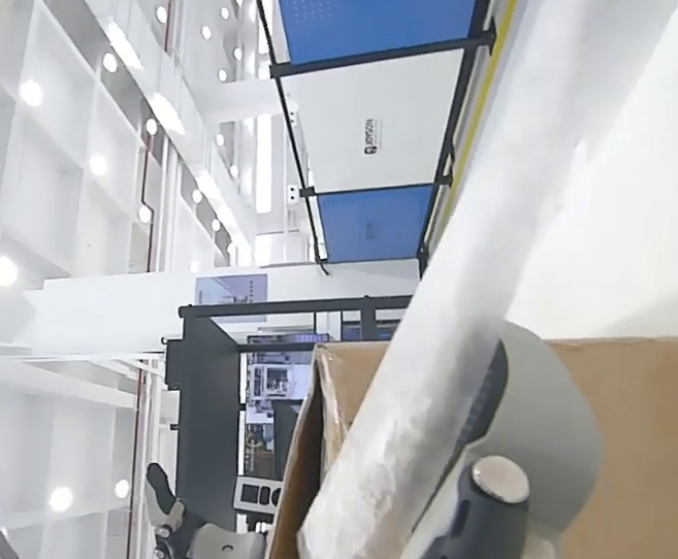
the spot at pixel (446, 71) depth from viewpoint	2196 mm.
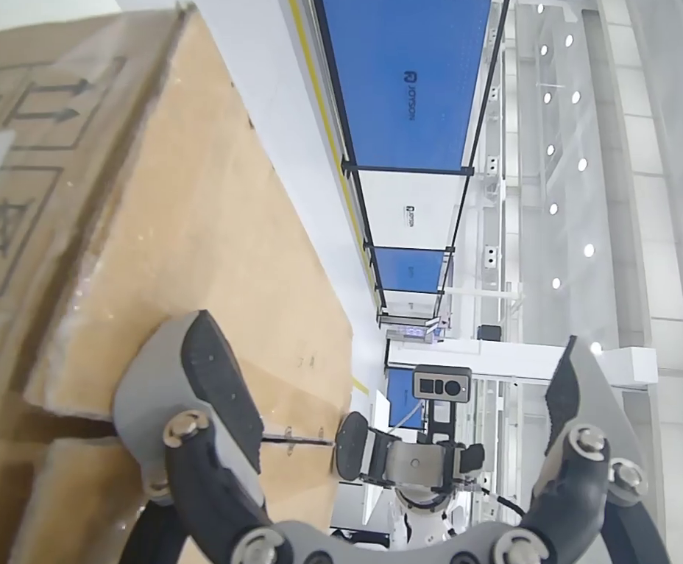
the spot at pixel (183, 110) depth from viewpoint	104 mm.
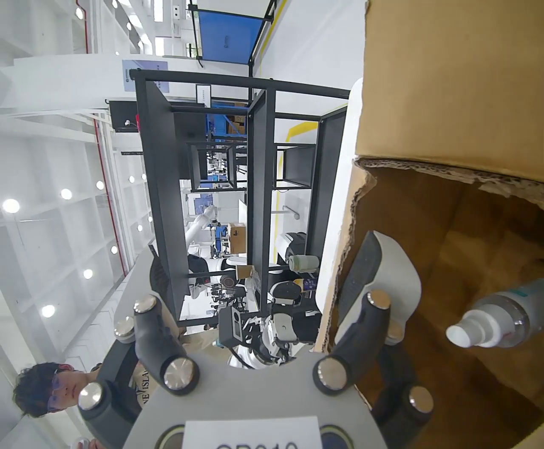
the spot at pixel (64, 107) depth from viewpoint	2548 mm.
